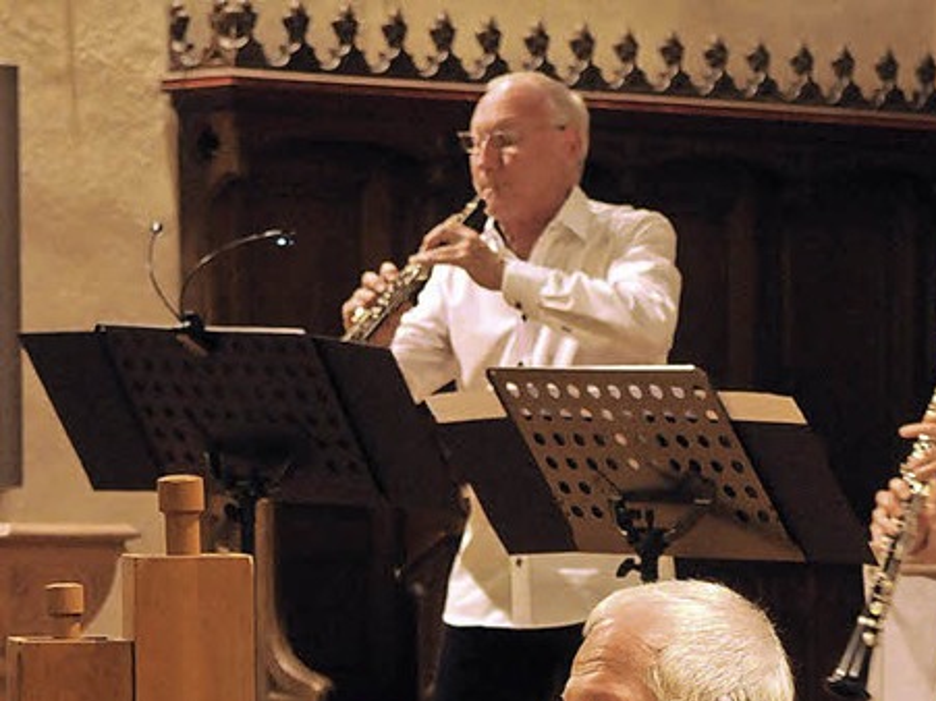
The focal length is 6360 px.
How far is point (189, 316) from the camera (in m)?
9.986
